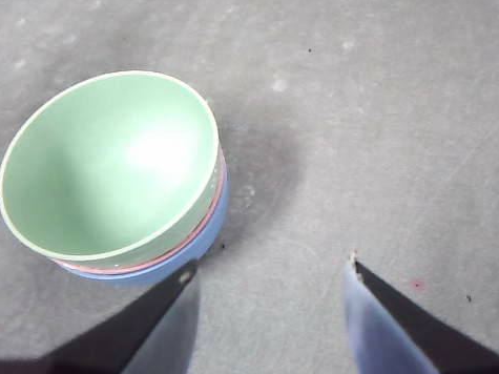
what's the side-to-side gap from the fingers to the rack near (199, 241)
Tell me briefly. The camera can't see the rack from here.
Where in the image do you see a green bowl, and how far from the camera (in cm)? (112, 165), 35.9 cm
